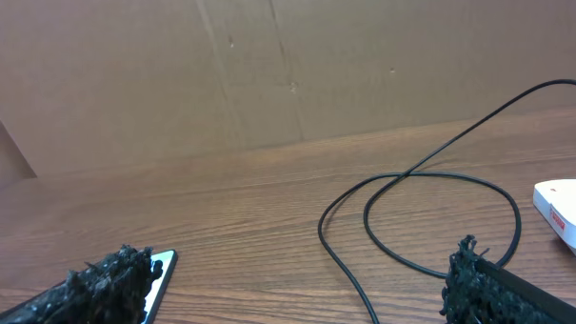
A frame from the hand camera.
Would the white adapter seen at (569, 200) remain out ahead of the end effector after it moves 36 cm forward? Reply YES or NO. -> NO.
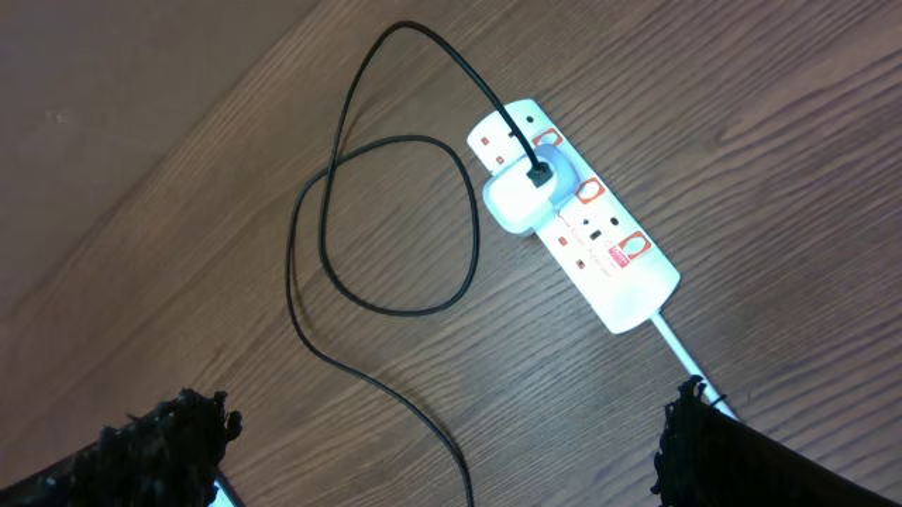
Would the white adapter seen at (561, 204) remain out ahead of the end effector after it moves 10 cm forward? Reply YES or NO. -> YES.
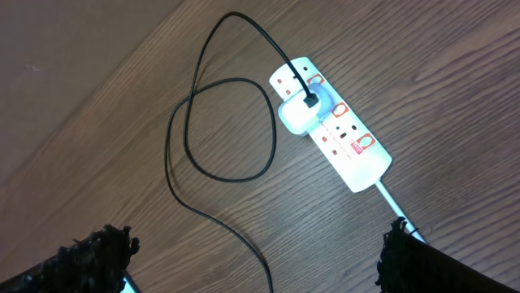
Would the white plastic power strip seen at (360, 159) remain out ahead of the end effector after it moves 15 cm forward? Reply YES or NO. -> YES.
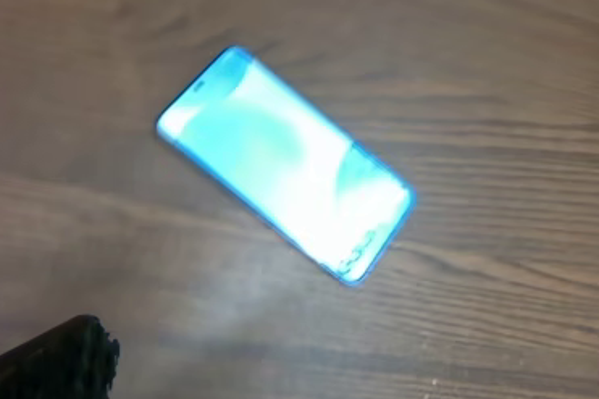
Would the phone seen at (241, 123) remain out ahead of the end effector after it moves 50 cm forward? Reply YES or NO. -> NO.
